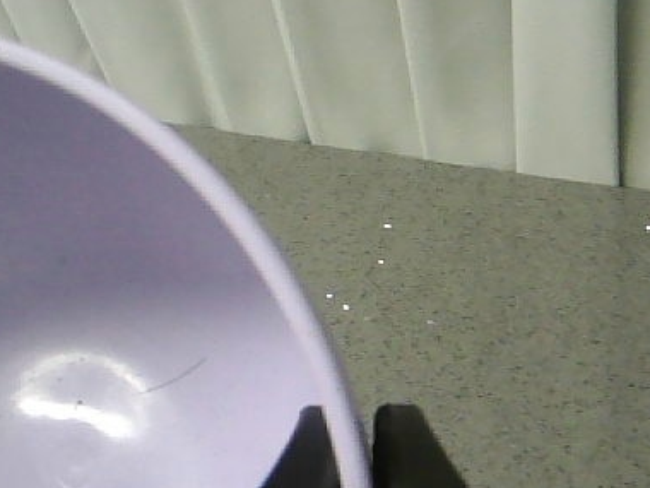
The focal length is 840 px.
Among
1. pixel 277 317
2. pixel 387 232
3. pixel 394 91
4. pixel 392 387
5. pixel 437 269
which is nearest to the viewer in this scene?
pixel 277 317

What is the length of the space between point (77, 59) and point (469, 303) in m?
0.59

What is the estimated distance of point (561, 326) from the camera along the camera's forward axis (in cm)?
62.1

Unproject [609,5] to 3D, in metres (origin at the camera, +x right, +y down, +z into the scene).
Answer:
(0.210, -0.176, 0.617)

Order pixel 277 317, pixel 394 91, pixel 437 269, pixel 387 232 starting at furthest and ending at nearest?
pixel 394 91, pixel 387 232, pixel 437 269, pixel 277 317

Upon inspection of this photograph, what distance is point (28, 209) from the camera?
15.5 cm

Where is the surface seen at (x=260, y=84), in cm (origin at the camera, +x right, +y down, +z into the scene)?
(-6.6, -16.5, 87.7)

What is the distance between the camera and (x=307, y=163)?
862mm

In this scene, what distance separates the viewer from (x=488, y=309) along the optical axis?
65.0cm

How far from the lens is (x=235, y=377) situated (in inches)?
6.26

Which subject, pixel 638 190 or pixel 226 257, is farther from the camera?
pixel 638 190

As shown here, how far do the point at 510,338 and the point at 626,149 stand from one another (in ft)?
0.69

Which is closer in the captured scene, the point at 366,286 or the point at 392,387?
the point at 392,387

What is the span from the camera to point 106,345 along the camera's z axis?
0.561 feet

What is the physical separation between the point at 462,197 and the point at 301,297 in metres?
0.67

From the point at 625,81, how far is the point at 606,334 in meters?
0.21

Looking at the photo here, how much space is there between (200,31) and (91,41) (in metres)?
0.18

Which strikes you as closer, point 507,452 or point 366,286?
point 507,452

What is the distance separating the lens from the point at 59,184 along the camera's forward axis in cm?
14.9

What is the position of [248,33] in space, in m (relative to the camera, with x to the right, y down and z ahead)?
(-0.075, -0.208, 0.839)

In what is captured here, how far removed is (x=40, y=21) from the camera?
984mm

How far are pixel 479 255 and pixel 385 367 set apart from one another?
137mm

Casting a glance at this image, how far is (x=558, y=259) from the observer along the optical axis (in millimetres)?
674
